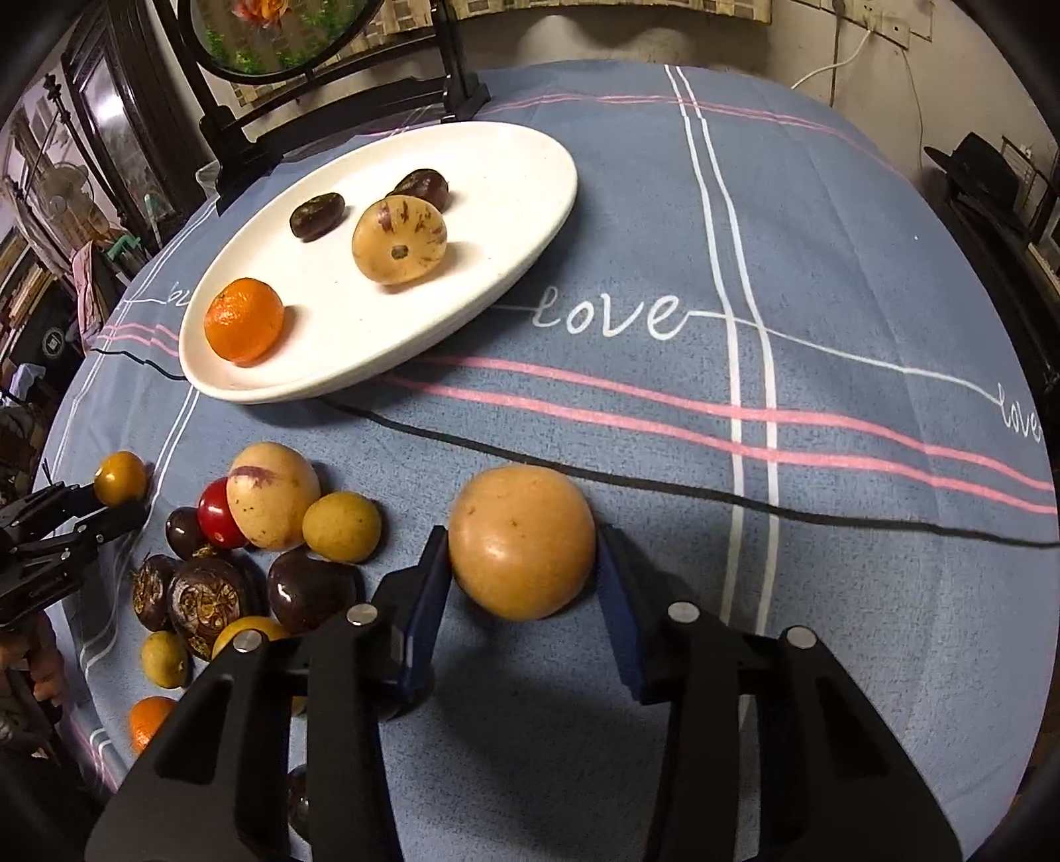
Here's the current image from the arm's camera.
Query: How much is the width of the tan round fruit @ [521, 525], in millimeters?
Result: I'd put it at 40 mm.
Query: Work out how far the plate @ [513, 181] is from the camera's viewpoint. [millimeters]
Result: Its depth is about 212 mm.
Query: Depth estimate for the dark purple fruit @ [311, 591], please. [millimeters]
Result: It's 111 mm away.
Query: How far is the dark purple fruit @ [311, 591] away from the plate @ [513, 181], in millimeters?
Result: Around 235 mm, point to point.
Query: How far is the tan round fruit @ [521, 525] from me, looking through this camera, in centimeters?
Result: Looks like 10 cm.
